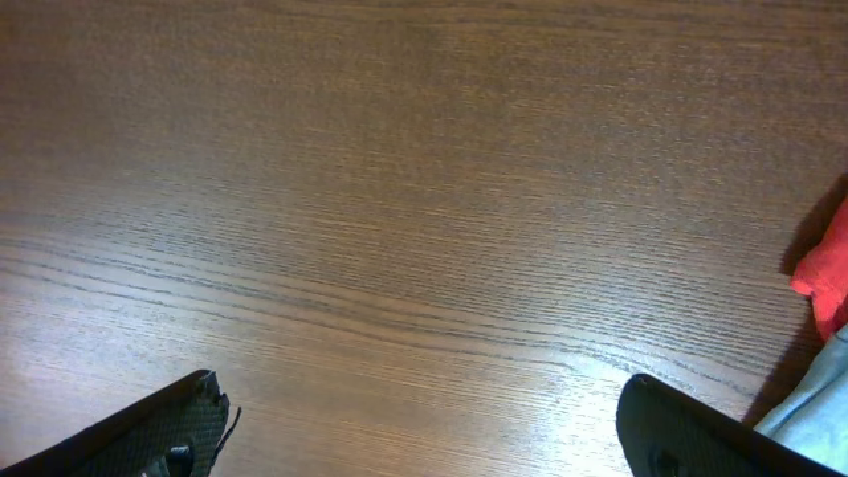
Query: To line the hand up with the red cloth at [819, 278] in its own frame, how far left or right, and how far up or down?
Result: 18.0 cm to the right / 2.6 cm down.
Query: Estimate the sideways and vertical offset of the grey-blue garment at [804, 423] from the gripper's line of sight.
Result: 19.0 cm to the right / 10.0 cm down.
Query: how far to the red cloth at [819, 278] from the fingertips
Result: 20.6 cm.
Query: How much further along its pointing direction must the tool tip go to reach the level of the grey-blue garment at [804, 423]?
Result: 8.4 cm.
